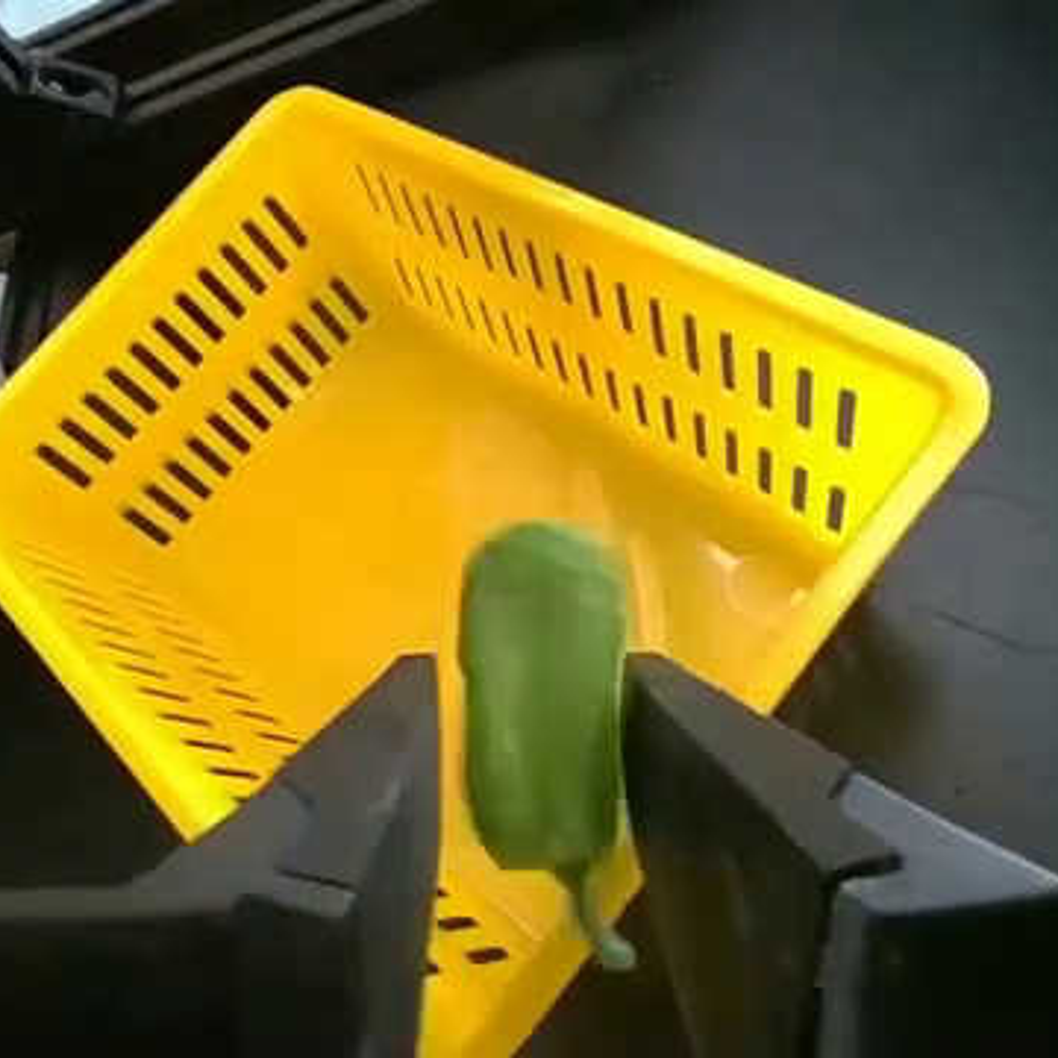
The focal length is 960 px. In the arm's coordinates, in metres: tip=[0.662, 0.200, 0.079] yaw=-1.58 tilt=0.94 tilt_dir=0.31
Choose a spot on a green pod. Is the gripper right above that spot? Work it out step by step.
Green pod: pixel (545, 692)
Where the gripper would land: (549, 692)
Error right in the image ≈ 0.002 m
Error up in the image ≈ -0.003 m
Image right, in the arm's axes = (cos(yaw), sin(yaw)) = (cos(-1.58), sin(-1.58)) = (-0.009, -1.000)
Image up, in the arm's axes = (-sin(yaw), cos(yaw)) = (1.000, -0.009)
Move = error right × image right + error up × image up = 0.002 × (-0.009, -1.000) + (-0.003) × (1.000, -0.009) = (-0.003, -0.002) m
Goal = tip + move = (0.662, 0.200) + (-0.003, -0.002) = (0.659, 0.198) m
Length of the move = √((-0.003)² + (-0.002)²) = 0.004 m
Lined up (within 0.02 m)? 0.004 < 0.02, so yes
